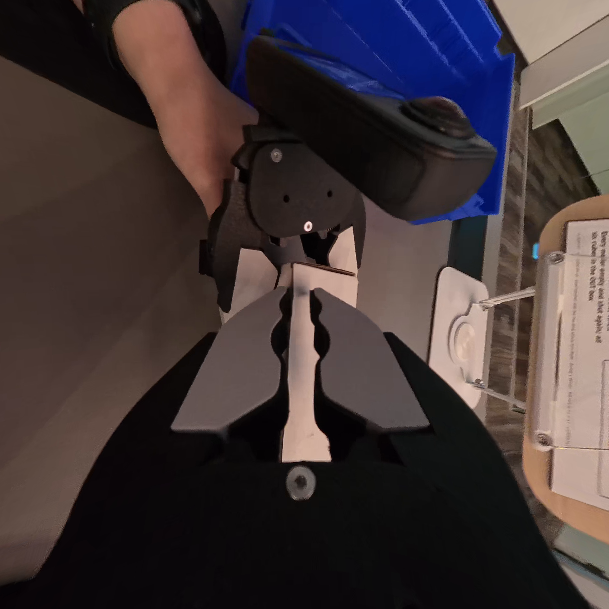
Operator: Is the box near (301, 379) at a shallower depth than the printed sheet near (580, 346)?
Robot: Yes.
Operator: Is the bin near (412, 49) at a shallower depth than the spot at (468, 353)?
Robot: Yes.
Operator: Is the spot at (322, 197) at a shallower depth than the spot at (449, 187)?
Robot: No.
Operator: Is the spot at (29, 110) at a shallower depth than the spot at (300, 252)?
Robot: Yes.
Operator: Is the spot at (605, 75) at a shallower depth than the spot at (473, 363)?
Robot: No.
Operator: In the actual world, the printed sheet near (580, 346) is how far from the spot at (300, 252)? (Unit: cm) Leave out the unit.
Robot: 30.4
